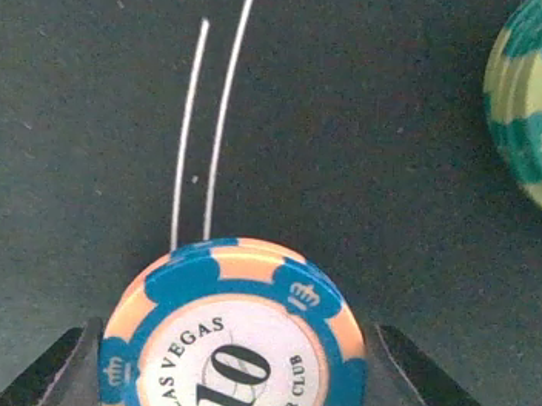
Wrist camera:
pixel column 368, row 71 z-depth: 10.3cm.
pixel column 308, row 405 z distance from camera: 9.2cm.
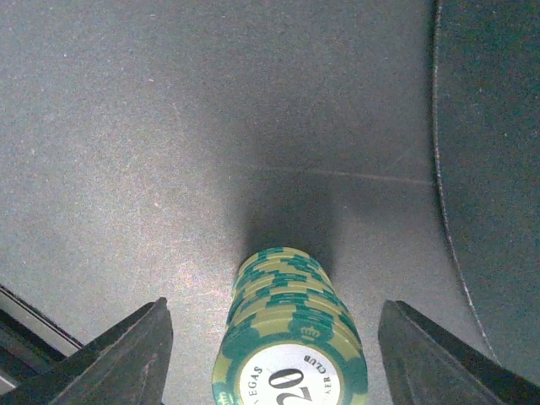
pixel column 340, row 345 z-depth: 7.8cm.
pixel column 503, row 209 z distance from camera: 12.4cm.
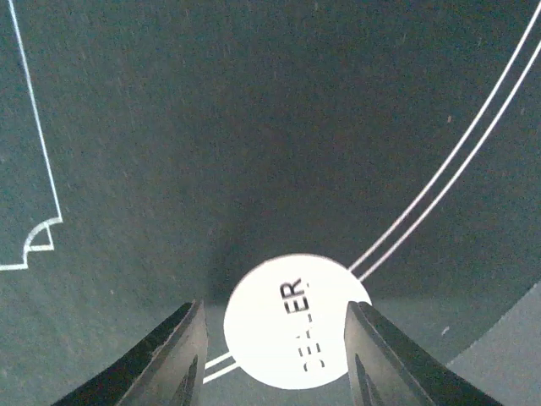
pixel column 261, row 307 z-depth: 10.3cm.
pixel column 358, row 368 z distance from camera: 8.3cm.
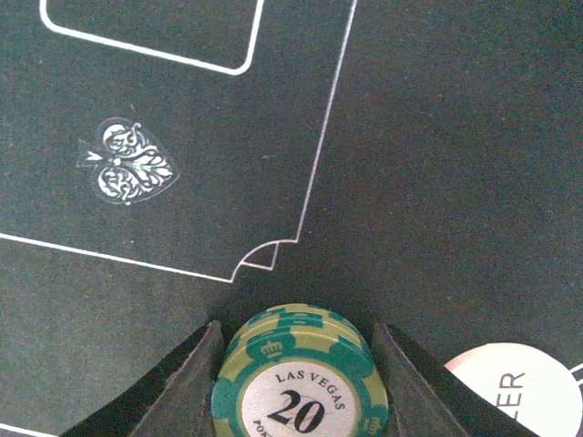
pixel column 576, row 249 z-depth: 9.4cm.
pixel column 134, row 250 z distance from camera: 8.9cm.
